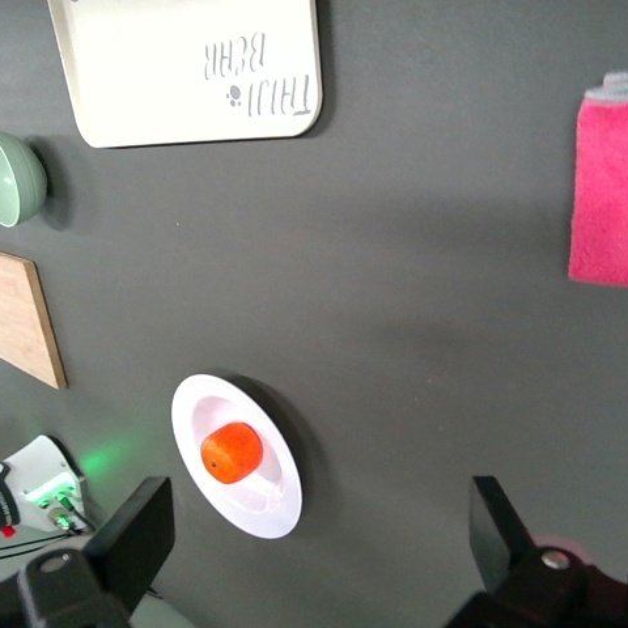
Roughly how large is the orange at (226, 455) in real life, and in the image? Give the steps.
Real span ≈ 6.7 cm
Edges: (207, 469), (256, 436)
Span in pixels = sqrt((256 - 207)^2 + (469 - 436)^2) = 59 px
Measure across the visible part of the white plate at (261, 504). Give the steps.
Real span ≈ 21.9 cm
Edges: (185, 379), (287, 533)
Span in pixels = sqrt((287 - 185)^2 + (533 - 379)^2) = 185 px
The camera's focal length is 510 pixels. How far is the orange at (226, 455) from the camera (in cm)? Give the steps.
Distance = focal length * real span / span in pixels = 510 * 6.7 / 59 = 57.9 cm
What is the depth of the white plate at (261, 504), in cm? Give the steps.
Distance = focal length * real span / span in pixels = 510 * 21.9 / 185 = 60.4 cm
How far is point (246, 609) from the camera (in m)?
0.788
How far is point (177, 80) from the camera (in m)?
0.504
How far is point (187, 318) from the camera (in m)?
0.630
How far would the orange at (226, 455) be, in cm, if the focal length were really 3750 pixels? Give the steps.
Distance = focal length * real span / span in pixels = 3750 * 6.7 / 59 = 425.8 cm
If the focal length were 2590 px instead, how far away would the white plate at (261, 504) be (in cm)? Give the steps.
Distance = focal length * real span / span in pixels = 2590 * 21.9 / 185 = 306.6 cm
